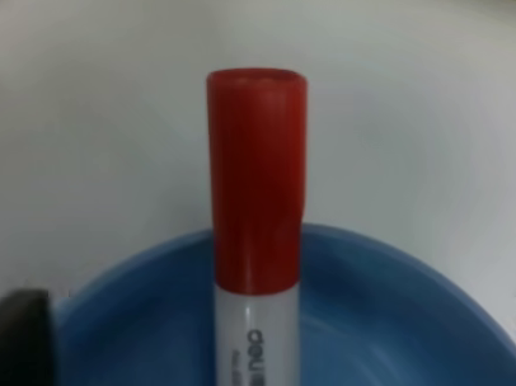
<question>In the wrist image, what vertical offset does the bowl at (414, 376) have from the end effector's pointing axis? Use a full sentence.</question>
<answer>In the tool frame, the up-or-down offset from the tool line to the bowl is 49 mm down.</answer>
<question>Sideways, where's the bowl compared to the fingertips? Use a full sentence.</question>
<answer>The lateral offset of the bowl from the gripper fingertips is 33 mm to the right.</answer>
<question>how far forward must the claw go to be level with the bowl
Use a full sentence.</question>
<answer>The axial distance from the jaws to the bowl is 54 mm.</answer>
